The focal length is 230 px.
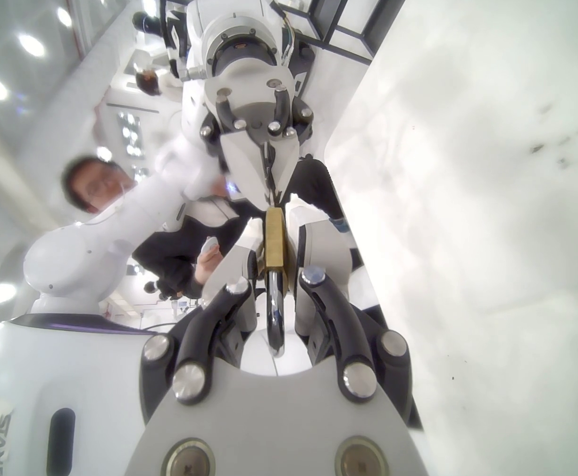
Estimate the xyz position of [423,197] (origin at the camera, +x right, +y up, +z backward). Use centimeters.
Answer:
(16.9, 5.0, -28.2)

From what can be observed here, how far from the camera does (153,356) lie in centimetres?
6.8

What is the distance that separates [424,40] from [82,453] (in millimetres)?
633

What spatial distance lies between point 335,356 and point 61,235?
1.589 ft

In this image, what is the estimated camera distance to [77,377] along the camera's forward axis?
0.242 metres

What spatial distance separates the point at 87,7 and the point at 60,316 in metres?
5.388

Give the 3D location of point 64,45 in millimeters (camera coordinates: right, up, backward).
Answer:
(-3484, 2992, -2934)

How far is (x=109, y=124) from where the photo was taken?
3879mm

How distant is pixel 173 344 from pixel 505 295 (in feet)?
0.879

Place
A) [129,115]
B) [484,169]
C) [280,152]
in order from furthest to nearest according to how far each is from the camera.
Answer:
[129,115], [484,169], [280,152]

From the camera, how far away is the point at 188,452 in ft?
0.155

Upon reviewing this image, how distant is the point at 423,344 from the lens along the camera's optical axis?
0.916 ft

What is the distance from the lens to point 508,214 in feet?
0.648

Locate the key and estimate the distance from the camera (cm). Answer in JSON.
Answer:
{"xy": [270, 198], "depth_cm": 14.2}

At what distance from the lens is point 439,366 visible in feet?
0.853

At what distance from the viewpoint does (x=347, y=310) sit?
0.074m

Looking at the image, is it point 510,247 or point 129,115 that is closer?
point 510,247

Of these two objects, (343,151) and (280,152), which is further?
(343,151)
